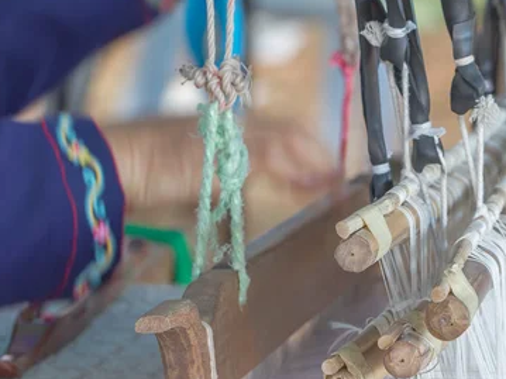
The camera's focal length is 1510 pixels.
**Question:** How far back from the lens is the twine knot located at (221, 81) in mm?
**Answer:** 951 mm

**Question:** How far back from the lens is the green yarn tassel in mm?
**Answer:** 976 mm

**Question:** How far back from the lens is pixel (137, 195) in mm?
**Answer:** 1279 mm

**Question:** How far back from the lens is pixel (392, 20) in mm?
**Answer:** 935 mm

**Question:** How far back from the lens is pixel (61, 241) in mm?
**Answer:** 1128 mm

